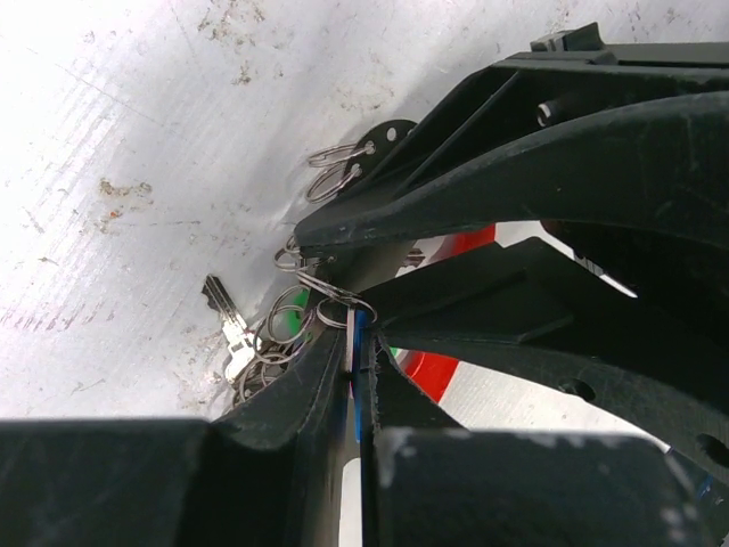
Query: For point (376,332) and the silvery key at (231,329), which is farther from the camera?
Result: silvery key at (231,329)
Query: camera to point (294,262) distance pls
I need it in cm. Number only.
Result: 19
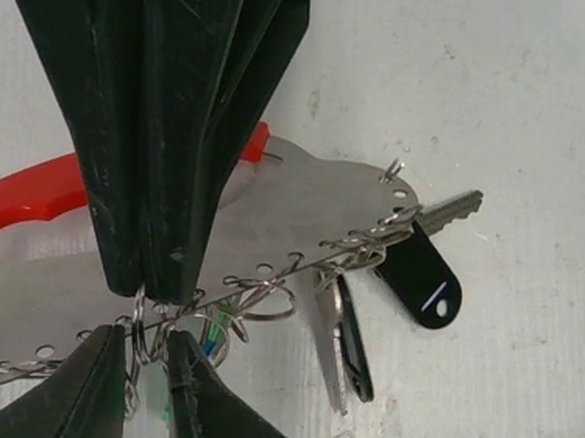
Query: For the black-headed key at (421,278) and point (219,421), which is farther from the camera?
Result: black-headed key at (421,278)
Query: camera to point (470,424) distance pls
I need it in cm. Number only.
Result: 24
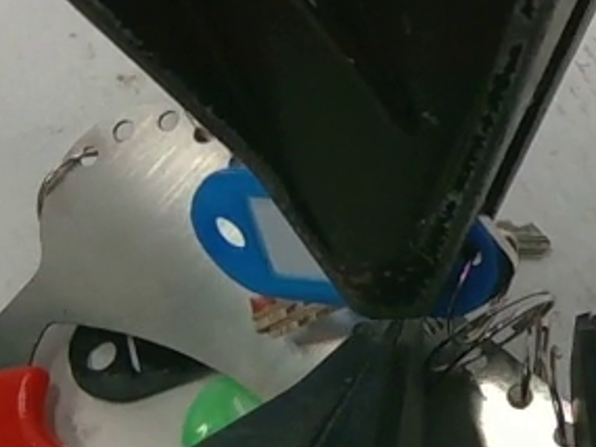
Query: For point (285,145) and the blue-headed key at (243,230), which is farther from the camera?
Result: blue-headed key at (243,230)
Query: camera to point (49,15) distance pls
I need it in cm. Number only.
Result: 24
